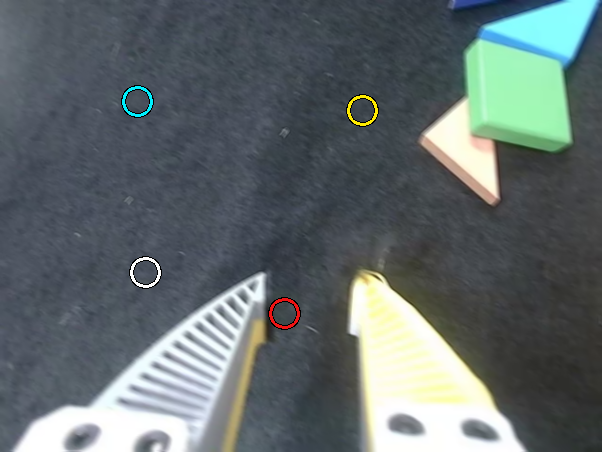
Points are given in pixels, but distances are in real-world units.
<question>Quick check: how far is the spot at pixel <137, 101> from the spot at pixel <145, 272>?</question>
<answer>Approx. 7.1 centimeters.</answer>
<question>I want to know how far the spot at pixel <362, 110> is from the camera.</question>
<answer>Approx. 16.4 centimeters.</answer>
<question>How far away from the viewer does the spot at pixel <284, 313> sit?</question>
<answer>Approx. 14.9 centimeters.</answer>
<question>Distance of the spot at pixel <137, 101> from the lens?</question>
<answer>Approx. 17.7 centimeters.</answer>
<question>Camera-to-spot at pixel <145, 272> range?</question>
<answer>Approx. 15.9 centimeters.</answer>
